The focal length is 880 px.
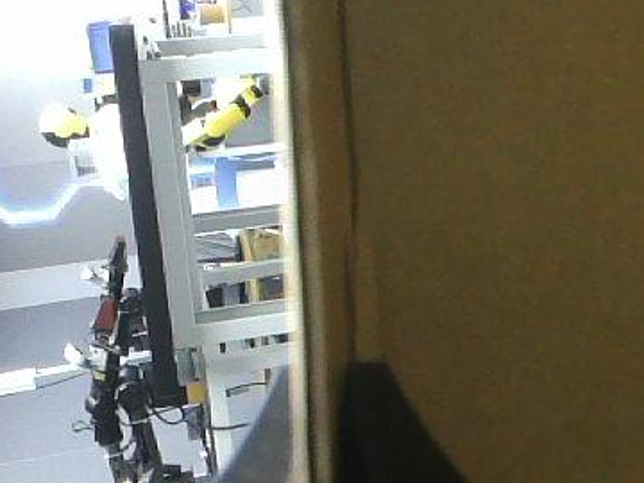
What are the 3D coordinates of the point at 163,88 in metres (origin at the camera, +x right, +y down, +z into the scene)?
(-0.284, -0.275, 1.575)

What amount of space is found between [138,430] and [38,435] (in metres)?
2.72

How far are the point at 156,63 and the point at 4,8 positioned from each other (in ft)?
12.32

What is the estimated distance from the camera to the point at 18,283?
5484mm

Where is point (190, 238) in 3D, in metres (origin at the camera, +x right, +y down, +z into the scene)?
(-0.256, -0.006, 1.724)

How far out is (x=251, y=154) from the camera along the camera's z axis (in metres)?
3.68

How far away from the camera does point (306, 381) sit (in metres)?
0.10

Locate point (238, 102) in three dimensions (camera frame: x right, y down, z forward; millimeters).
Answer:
(-313, -523, 3306)

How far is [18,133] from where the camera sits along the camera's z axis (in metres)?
5.17

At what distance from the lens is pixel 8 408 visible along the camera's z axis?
466.7cm

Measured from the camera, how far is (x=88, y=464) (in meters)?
4.31

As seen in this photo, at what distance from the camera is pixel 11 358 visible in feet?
16.56

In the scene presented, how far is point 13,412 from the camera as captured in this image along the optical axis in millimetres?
4640

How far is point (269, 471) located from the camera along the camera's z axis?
9.0cm
